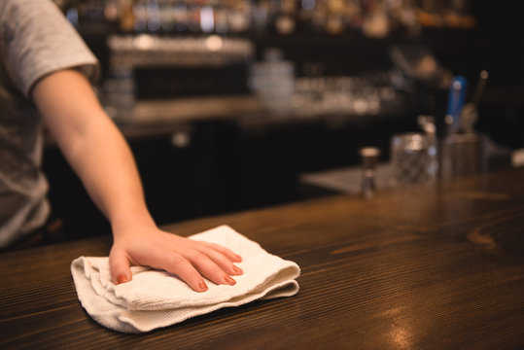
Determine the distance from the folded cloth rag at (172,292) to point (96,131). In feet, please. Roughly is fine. 1
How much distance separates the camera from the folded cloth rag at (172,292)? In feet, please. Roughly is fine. 3
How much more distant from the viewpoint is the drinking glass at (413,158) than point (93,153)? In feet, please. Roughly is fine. 1
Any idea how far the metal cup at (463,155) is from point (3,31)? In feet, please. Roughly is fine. 3
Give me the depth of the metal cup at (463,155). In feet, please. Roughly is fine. 5
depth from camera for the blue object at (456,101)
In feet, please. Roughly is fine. 5
